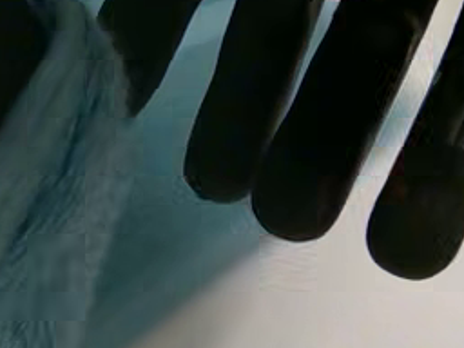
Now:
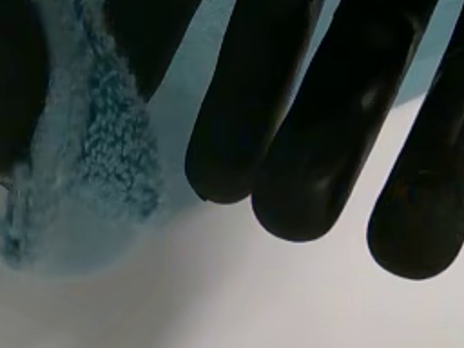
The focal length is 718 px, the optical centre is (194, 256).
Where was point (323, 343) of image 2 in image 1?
out of view
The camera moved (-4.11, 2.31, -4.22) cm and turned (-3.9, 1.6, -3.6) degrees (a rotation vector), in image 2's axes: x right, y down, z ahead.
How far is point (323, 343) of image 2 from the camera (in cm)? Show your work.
Match in image 1: out of view, so can't triangulate
Depth ≈ 28.8 cm
